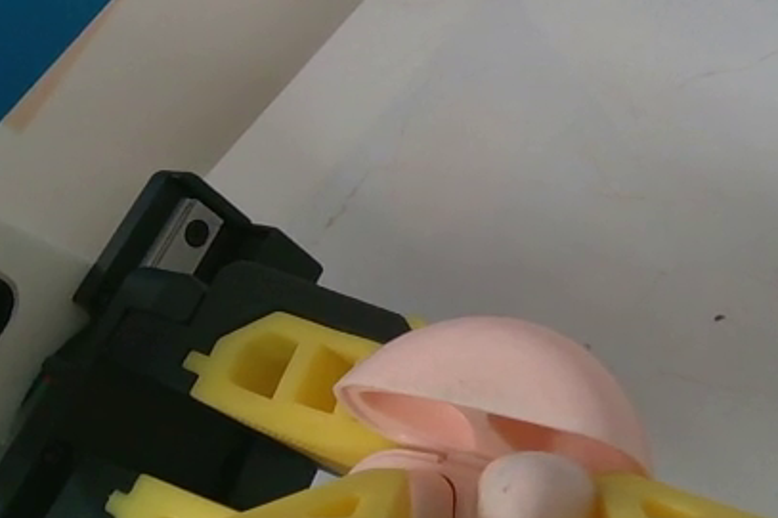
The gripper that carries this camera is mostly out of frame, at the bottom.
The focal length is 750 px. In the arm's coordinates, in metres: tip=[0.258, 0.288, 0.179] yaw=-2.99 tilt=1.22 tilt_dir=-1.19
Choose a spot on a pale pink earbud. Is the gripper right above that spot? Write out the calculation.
Pale pink earbud: pixel (534, 496)
Spot straight below the gripper: (500, 506)
Error right in the picture ≈ 0.011 m
Error up in the picture ≈ -0.004 m
Picture right, in the arm's axes = (cos(yaw), sin(yaw)) = (cos(-2.99), sin(-2.99)) = (-0.989, -0.151)
Picture up, in the arm's axes = (-sin(yaw), cos(yaw)) = (0.151, -0.989)
Move = error right × picture right + error up × picture up = 0.011 × (-0.989, -0.151) + (-0.004) × (0.151, -0.989) = (-0.011, 0.002) m
Target = tip + move = (0.258, 0.288) + (-0.011, 0.002) = (0.247, 0.290) m
Length of the move = √((-0.011)² + 0.002²) = 0.011 m
Lined up (within 0.02 m)? 0.011 < 0.02, so yes
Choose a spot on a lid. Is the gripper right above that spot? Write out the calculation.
Lid: pixel (490, 388)
Spot straight below the gripper: (500, 506)
Error right in the picture ≈ 0.004 m
Error up in the picture ≈ 0.012 m
Picture right, in the arm's axes = (cos(yaw), sin(yaw)) = (cos(-2.99), sin(-2.99)) = (-0.989, -0.151)
Picture up, in the arm's axes = (-sin(yaw), cos(yaw)) = (0.151, -0.989)
Move = error right × picture right + error up × picture up = 0.004 × (-0.989, -0.151) + 0.012 × (0.151, -0.989) = (-0.002, -0.012) m
Target = tip + move = (0.258, 0.288) + (-0.002, -0.012) = (0.256, 0.276) m
Length of the move = √((-0.002)² + (-0.012)²) = 0.012 m
Lined up (within 0.02 m)? 0.012 < 0.02, so yes
